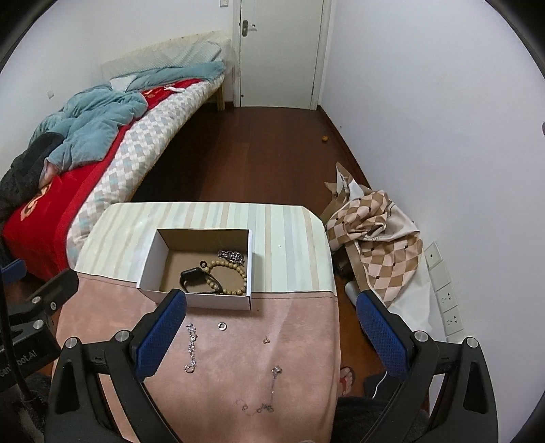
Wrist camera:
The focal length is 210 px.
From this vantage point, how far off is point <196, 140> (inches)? 60.3
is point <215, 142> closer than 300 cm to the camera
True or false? True.
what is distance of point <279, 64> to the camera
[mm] 1661
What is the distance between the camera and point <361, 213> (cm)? 69.9
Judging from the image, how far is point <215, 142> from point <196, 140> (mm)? 175
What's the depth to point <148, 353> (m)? 0.062
